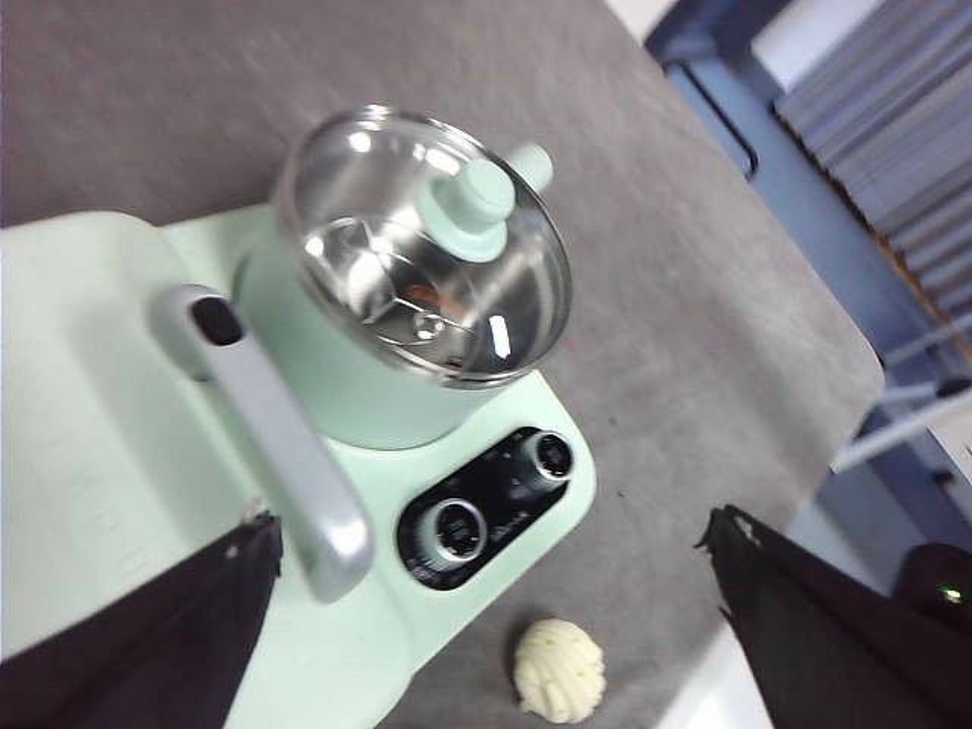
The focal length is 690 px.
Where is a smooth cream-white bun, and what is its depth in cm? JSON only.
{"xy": [558, 675], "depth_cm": 39.5}
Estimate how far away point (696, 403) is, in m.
0.629
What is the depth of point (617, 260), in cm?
66.6
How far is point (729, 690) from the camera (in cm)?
49.6
